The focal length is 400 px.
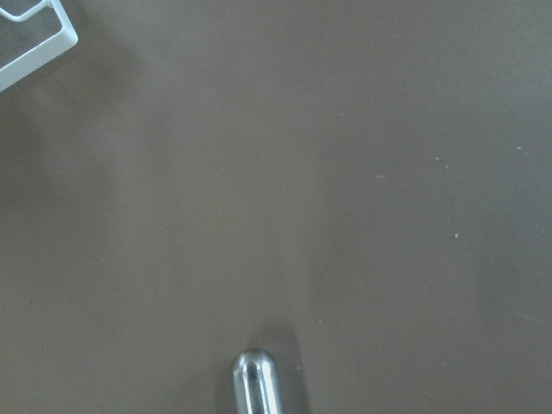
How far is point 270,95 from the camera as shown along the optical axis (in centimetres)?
23.6

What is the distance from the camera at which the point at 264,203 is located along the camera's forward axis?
226 millimetres

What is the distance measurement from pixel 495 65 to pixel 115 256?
0.789 feet

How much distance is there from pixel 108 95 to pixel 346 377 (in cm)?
21.5

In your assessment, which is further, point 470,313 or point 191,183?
point 191,183

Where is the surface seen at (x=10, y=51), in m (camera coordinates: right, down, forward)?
(-0.174, -0.104, 0.262)

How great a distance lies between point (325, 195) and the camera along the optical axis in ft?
0.73

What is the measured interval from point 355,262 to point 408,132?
7.8 cm

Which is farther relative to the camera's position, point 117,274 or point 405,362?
point 117,274

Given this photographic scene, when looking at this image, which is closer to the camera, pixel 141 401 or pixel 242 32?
pixel 141 401

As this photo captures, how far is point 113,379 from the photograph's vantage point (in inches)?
8.72

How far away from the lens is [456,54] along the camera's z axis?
226 millimetres

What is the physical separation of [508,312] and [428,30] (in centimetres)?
16.0

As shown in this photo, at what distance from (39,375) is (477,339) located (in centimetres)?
23.9

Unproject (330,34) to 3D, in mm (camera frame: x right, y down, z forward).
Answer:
(32, -103, 237)

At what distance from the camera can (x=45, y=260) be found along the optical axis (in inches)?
9.34

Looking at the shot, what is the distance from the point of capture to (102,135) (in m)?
0.24

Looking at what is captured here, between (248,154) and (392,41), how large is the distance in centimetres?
10.6

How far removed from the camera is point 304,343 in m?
0.21

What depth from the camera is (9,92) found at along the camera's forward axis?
0.26m

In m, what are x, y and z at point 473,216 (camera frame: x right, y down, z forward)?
(0.104, 0.004, 0.211)
